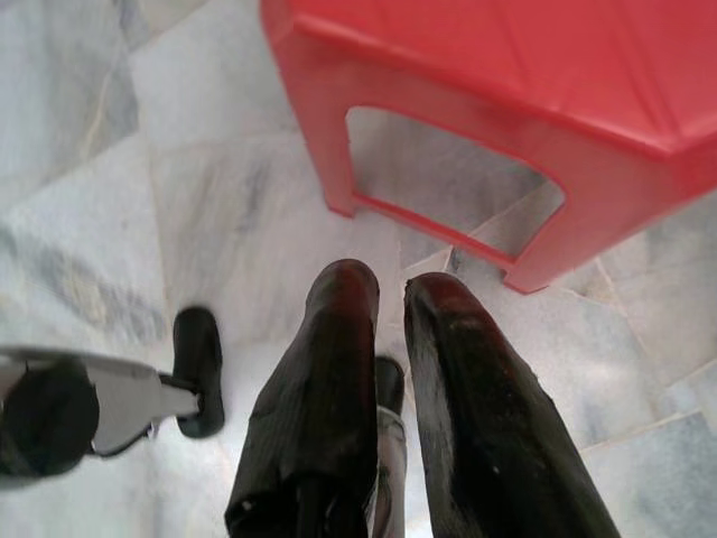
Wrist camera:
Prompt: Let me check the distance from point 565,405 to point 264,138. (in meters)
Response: 0.584 m

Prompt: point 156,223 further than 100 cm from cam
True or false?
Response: false

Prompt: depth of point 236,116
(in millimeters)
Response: 702 mm

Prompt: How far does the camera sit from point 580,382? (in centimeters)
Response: 61.4 cm

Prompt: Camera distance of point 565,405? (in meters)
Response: 0.615 m

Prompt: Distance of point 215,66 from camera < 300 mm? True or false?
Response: false

